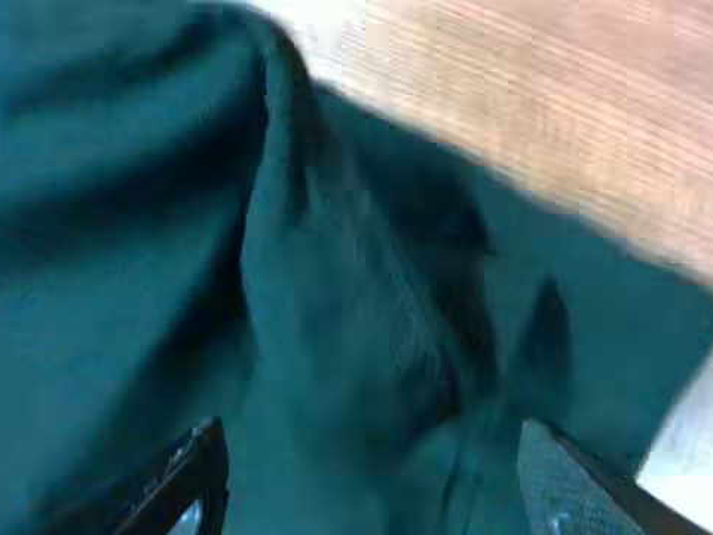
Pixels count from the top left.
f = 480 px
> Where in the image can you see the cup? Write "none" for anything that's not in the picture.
none
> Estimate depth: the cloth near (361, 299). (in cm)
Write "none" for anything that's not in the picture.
About 14.8 centimetres.
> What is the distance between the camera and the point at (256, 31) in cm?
About 16.5 centimetres.
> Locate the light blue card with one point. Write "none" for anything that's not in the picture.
none
